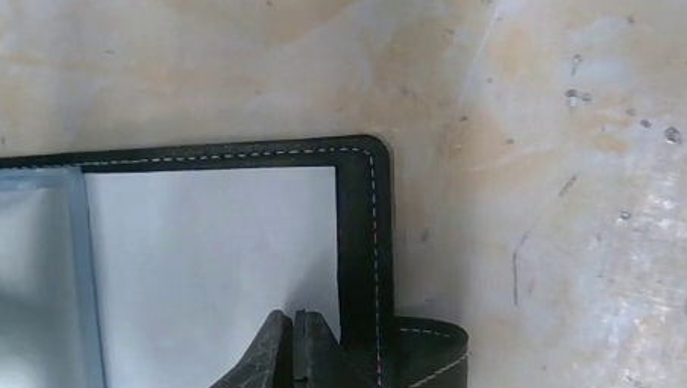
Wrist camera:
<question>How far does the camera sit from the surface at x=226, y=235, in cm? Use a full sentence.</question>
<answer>Along the camera's viewing axis, the surface at x=226, y=235 is 15.7 cm out.</answer>
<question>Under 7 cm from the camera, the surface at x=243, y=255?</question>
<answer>No</answer>
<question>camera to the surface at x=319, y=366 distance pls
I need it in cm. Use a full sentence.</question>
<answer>In this image, the depth of the surface at x=319, y=366 is roughly 10.4 cm.</answer>
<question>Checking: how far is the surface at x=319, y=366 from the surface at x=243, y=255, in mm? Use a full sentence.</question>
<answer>The direct distance between the surface at x=319, y=366 and the surface at x=243, y=255 works out to 57 mm.</answer>
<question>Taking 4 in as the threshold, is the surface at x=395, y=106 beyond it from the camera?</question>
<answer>Yes</answer>
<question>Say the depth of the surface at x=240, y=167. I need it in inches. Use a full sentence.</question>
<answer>In this image, the depth of the surface at x=240, y=167 is roughly 6.1 in.</answer>
